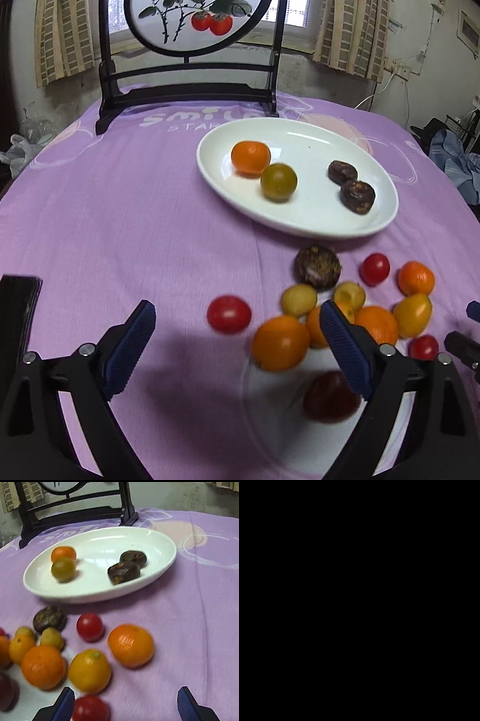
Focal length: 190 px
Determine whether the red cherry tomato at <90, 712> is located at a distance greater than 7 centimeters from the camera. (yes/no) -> yes
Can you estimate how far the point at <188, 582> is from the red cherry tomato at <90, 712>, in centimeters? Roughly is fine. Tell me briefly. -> About 21 centimeters, straight-line.
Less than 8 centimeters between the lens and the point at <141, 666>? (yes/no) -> no
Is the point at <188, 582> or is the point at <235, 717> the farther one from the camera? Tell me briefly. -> The point at <188, 582> is farther.
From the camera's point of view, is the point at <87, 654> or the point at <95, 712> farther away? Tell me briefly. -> The point at <87, 654> is deeper.
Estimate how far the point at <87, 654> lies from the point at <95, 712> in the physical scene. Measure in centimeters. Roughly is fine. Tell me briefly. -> 5 centimeters or so.
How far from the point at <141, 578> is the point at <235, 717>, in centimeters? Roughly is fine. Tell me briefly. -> Roughly 17 centimeters.
